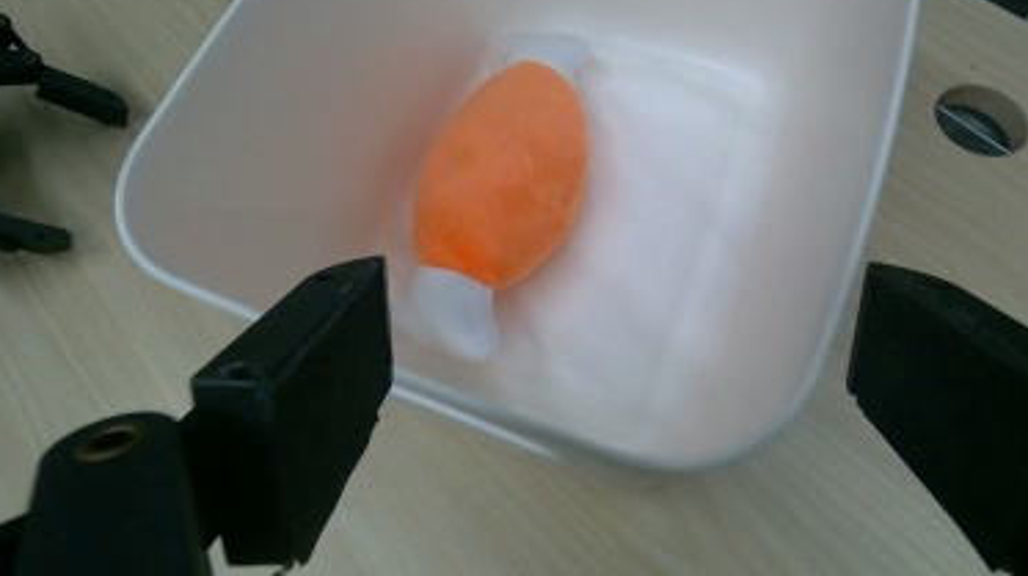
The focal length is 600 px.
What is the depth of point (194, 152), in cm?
17.9
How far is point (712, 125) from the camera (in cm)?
32.9
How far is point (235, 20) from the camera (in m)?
0.184
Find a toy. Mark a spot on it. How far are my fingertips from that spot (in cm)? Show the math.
Where the fingertips would meet: pixel (608, 279), depth ≈ 11.2 cm
Toy: pixel (502, 186), depth ≈ 26.3 cm
Forward = object depth - fingertip depth = 26.3 - 11.2 = 15.1 cm
Right of the fingertips ≈ -3.4 cm
Down from the fingertips ≈ -3.2 cm
Total distance = √(forward² + right² + down²) = √(15.1² + (-3.4)² + (-3.2)²) = 15.8 cm
